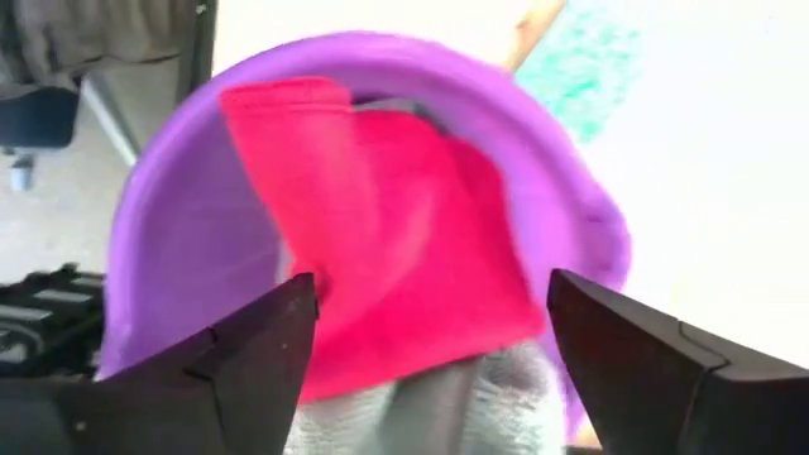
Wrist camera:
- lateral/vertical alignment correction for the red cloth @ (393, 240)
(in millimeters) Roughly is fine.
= left 13, up 5
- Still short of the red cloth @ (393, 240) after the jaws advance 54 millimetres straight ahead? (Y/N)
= N
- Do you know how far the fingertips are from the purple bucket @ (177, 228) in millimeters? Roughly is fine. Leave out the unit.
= 101
